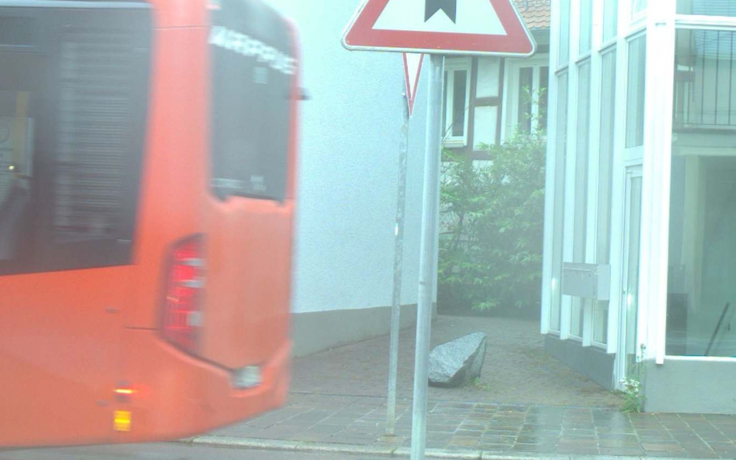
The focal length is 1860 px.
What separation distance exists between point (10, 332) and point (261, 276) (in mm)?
1447

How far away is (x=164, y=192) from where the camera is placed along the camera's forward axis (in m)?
10.4

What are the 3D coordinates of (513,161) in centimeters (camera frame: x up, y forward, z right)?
(100, 2718, 213)

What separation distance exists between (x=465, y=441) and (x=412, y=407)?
6.78 feet

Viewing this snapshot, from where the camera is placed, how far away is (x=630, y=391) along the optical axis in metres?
17.4

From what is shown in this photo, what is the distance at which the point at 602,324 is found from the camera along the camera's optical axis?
18552 millimetres

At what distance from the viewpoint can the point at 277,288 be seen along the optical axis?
10.5 metres

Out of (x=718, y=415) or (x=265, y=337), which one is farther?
(x=718, y=415)

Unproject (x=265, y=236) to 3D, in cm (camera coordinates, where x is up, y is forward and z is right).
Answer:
(-4, 1031, -57)

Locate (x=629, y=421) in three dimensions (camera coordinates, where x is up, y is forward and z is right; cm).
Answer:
(-175, 1713, 241)

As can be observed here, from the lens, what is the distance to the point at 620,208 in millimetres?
18655

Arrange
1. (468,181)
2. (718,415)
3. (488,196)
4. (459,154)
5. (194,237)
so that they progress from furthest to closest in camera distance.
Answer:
(468,181) > (488,196) > (459,154) > (718,415) > (194,237)

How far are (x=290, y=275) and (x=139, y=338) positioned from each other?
1.02 m

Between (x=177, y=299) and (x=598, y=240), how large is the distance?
33.8ft

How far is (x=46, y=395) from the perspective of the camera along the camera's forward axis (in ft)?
33.9

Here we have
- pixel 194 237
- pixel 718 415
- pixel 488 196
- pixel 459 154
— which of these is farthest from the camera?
pixel 488 196

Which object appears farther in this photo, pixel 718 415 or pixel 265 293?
pixel 718 415

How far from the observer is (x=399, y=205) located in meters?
22.4

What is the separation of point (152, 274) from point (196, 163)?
2.14 ft

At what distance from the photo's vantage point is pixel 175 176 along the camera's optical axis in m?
10.3

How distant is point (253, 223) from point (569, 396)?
772cm

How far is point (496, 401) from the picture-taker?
16.9m

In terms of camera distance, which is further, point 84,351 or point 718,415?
point 718,415
